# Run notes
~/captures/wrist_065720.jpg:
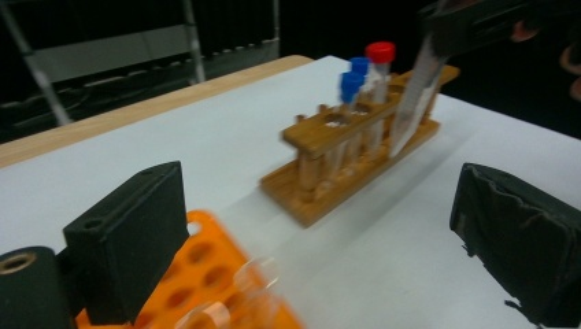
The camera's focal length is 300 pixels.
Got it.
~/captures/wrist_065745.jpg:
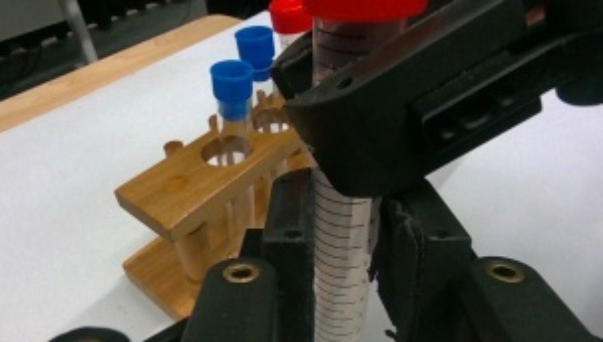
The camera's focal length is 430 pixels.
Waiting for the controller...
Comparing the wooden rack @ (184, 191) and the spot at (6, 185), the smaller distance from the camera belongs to the wooden rack @ (184, 191).
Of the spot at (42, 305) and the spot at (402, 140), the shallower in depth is the spot at (402, 140).
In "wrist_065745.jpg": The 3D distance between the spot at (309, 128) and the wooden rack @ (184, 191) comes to 10.4 cm.
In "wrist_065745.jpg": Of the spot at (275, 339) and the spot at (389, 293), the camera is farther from the spot at (389, 293).
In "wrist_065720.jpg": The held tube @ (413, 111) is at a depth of 20.2 cm.
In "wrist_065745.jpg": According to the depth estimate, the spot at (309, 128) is 7.8 cm from the camera.
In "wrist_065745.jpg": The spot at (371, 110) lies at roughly 7.2 cm from the camera.
